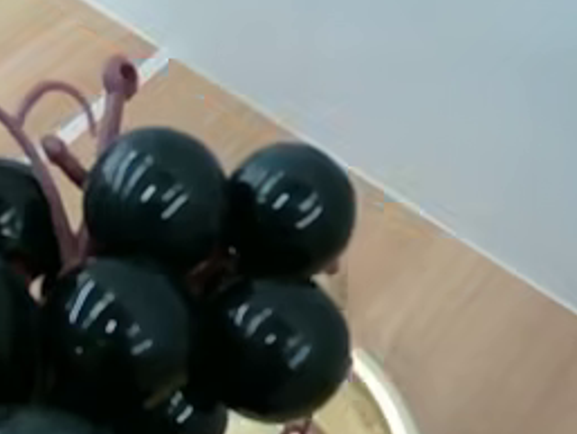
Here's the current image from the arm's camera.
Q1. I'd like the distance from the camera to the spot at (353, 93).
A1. 47.0 cm from the camera.

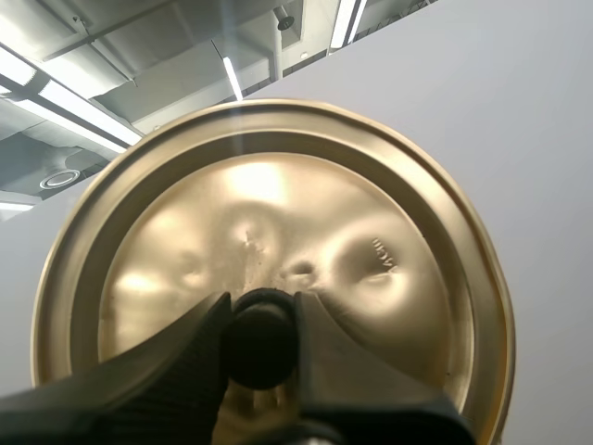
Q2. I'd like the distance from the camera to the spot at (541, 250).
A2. 31.9 cm from the camera.

